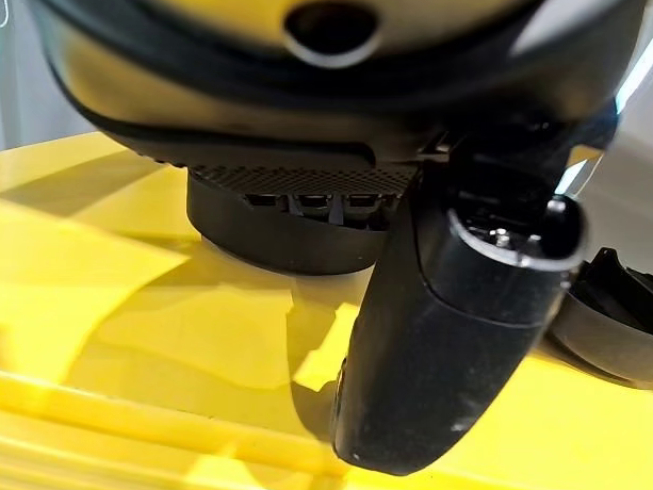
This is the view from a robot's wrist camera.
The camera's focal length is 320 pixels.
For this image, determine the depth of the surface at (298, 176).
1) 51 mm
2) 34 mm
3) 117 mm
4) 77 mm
4
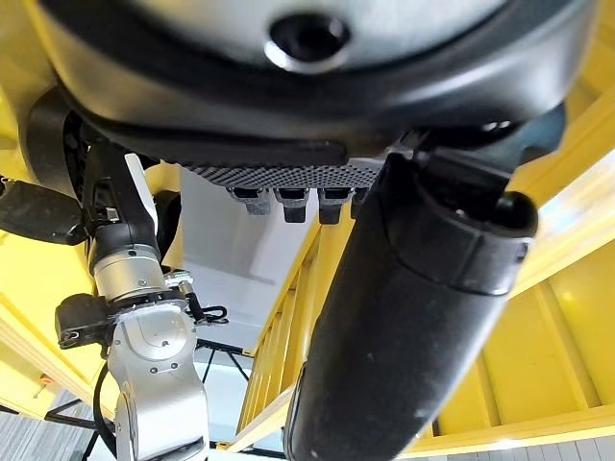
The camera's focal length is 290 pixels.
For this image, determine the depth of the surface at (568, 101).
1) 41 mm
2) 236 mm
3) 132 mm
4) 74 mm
3
